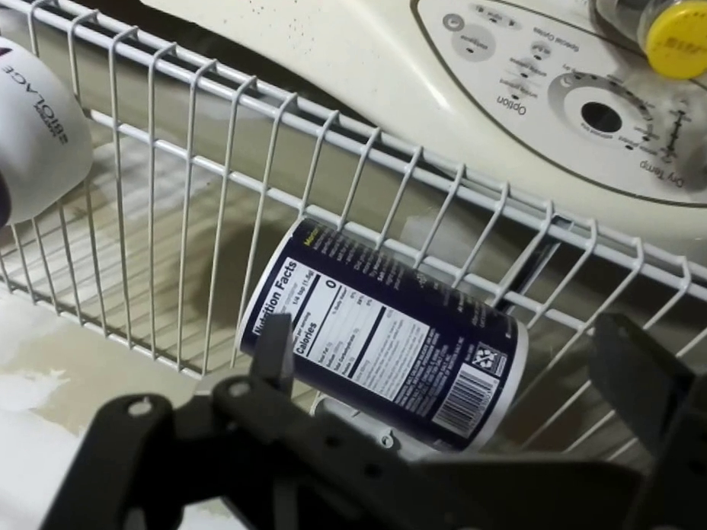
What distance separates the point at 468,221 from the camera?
306 mm

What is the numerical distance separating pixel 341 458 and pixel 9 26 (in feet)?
1.147

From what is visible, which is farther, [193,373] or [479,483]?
[193,373]

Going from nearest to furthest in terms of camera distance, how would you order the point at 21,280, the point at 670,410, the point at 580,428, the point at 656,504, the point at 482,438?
the point at 656,504 < the point at 670,410 < the point at 482,438 < the point at 580,428 < the point at 21,280

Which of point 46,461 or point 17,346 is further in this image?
point 17,346

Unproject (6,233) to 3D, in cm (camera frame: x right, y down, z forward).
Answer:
(-29.2, -2.7, 46.2)

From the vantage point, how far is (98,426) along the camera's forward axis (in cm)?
10.1

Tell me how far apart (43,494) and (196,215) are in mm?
265

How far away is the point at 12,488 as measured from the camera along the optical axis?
43.3 cm

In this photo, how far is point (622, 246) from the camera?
29.6cm

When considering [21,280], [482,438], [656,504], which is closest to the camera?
[656,504]

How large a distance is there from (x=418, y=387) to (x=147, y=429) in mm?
190

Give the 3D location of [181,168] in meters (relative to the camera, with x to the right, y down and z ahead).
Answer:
(-0.107, -0.060, 0.345)

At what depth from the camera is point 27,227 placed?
44.5 centimetres

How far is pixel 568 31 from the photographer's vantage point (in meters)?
0.477

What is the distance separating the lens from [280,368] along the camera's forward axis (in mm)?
127

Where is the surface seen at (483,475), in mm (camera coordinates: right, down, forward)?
(21, 35, 93)

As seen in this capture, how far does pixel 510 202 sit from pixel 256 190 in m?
0.146

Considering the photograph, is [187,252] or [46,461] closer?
[187,252]

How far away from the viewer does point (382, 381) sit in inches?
10.91

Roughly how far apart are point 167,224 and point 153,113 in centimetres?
9.0

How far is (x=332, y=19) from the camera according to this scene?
476 millimetres

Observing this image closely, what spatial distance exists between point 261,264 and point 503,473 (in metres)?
0.303
